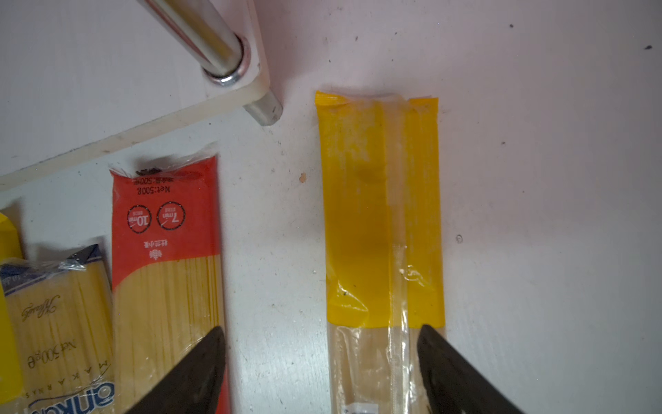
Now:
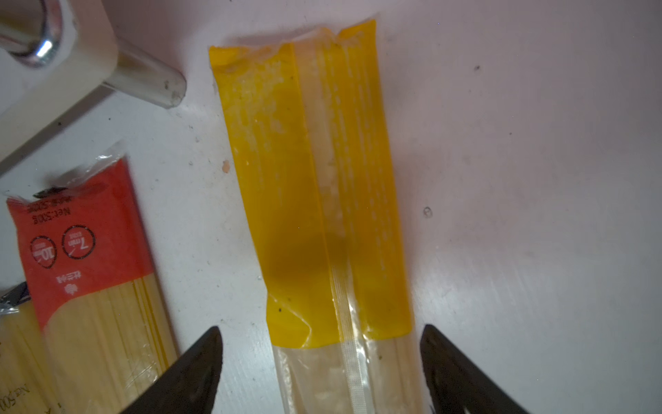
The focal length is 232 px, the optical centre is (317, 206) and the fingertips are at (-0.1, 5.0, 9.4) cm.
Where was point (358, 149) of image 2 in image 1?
[421, 182]
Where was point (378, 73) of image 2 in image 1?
[437, 133]
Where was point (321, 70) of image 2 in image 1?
[401, 124]
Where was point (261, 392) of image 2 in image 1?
[297, 376]
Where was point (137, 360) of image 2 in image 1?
[197, 327]
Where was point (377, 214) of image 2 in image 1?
[430, 231]
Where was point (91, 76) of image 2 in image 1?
[250, 98]
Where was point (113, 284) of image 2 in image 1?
[191, 256]
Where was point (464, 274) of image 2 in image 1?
[482, 291]
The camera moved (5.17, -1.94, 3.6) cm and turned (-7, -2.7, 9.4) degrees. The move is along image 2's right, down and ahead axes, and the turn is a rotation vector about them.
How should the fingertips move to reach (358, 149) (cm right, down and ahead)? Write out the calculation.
Same point in image 1: (421, 182)
Lens distortion: small
Without the rotation = (421, 182) rotated by (7, 2.7, -9.4) degrees = (429, 133)
Parallax in x = 429 - 358 = 71 px
Pixels from centre = 429 - 317 = 112 px
Depth = (focal length * move right - pixels from centre * move ahead) / parallax = (232 * 5.17 - 112 * 3.6) / 71 = (1199.44 - 403.2) / 71 = 796.24 / 71 = 11.2 cm
Right of the camera ~ 2.0 cm
Down from the camera ~ -2.6 cm
Offset = (right, down, depth) - fingertips = (2.0, -2.6, 11.2) - (-0.1, 5.0, 9.4) = (2.1, -7.6, 1.8) cm
Is that point where the fingertips would close? no
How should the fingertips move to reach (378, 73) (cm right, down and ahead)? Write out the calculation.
Same point in image 1: (437, 133)
Lens distortion: small
Without the rotation = (437, 133) rotated by (7, 2.7, -9.4) degrees = (441, 77)
Parallax in x = 441 - 378 = 63 px
Pixels from centre = 441 - 317 = 124 px
Depth = (focal length * move right - pixels from centre * move ahead) / parallax = (232 * 5.17 - 124 * 3.6) / 63 = (1199.44 - 446.4) / 63 = 753.04 / 63 = 12.0 cm
Right of the camera ~ 3.2 cm
Down from the camera ~ -6.5 cm
Offset = (right, down, depth) - fingertips = (3.2, -6.5, 12.0) - (-0.1, 5.0, 9.4) = (3.3, -11.5, 2.6) cm
Is that point where the fingertips would close? no
